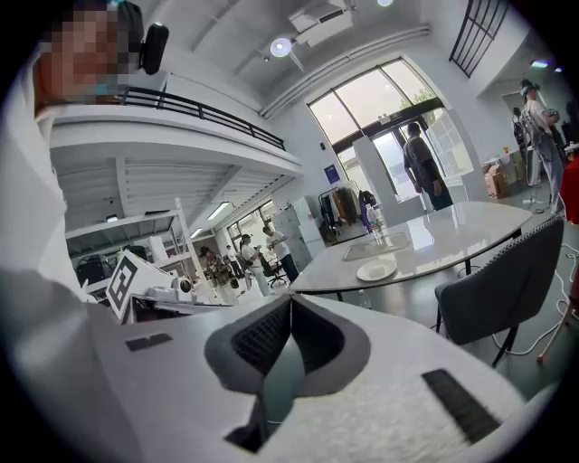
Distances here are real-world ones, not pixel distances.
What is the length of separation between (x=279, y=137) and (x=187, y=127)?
327.8cm

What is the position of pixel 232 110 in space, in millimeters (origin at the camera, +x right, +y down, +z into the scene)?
(-1442, -2825, 2566)

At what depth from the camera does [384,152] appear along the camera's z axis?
2913 millimetres

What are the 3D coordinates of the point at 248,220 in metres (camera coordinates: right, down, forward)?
(-1.681, -0.250, 5.186)

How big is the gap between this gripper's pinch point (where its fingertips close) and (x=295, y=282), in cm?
65.2

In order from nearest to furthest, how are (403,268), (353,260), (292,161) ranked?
1. (403,268)
2. (353,260)
3. (292,161)

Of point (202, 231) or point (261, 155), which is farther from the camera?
point (202, 231)

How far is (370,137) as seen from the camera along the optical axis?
2.978 meters

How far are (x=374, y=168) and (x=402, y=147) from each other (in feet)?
6.879

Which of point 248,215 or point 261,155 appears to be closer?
point 261,155

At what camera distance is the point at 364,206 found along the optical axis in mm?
2933

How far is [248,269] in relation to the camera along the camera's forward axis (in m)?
2.755

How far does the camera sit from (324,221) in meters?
3.467

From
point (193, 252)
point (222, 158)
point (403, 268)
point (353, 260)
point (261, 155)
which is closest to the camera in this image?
point (403, 268)

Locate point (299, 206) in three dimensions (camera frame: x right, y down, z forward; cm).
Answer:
(23.5, -54.3, 366.6)

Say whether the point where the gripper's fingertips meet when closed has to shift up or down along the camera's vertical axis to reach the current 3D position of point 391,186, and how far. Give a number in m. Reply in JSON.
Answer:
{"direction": "up", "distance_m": 0.649}

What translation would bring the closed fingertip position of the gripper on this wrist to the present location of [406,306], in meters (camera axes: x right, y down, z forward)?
(0.313, 0.159, 0.159)

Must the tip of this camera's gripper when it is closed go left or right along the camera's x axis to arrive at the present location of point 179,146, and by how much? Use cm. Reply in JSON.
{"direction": "left", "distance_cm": 134.0}

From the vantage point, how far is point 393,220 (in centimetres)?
179.2

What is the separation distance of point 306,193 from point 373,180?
220.6cm

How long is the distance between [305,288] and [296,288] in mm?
61

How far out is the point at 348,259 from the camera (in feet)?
2.261

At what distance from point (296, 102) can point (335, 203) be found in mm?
3614

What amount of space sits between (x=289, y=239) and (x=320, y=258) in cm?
304.5

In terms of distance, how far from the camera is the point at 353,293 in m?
0.434

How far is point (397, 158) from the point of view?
276.9cm
